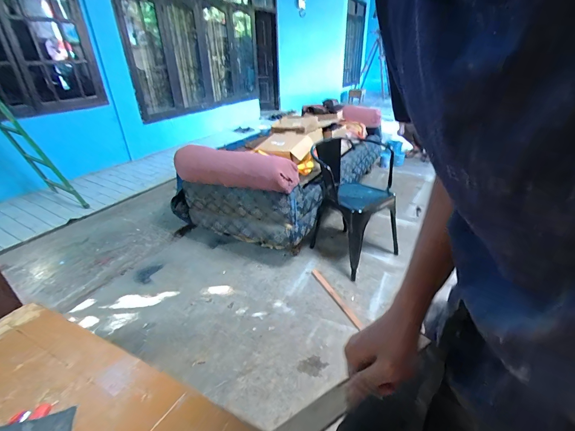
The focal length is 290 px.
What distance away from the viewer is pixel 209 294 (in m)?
1.616

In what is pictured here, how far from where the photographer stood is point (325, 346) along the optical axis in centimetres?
129.6

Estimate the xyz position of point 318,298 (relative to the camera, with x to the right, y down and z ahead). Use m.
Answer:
(0.163, 0.439, 1.531)

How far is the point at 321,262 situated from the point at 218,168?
0.863 metres

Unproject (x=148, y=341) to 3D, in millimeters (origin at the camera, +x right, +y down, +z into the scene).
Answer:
(-649, 590, 1354)

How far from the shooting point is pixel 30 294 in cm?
153.9

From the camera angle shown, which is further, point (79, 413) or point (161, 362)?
point (161, 362)

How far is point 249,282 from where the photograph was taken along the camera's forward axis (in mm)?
1704

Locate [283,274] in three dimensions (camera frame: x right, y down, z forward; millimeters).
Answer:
(-26, 358, 1738)

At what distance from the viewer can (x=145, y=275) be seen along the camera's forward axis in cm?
177.3

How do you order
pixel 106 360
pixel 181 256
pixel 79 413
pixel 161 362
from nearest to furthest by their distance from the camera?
1. pixel 79 413
2. pixel 106 360
3. pixel 161 362
4. pixel 181 256

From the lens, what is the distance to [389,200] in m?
1.726

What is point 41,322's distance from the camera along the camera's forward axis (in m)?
0.459

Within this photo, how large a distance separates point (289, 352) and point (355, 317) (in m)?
0.385

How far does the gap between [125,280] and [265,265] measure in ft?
2.770

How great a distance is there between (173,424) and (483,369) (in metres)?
0.339

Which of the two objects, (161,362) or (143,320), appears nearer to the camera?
(161,362)

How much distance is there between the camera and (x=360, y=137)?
266.4 cm

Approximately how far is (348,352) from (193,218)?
1.816 meters

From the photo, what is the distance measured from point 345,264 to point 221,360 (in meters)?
0.894

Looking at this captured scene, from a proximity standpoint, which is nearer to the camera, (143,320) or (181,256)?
(143,320)

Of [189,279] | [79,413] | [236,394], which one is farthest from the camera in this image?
[189,279]

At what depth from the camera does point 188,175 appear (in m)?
1.761
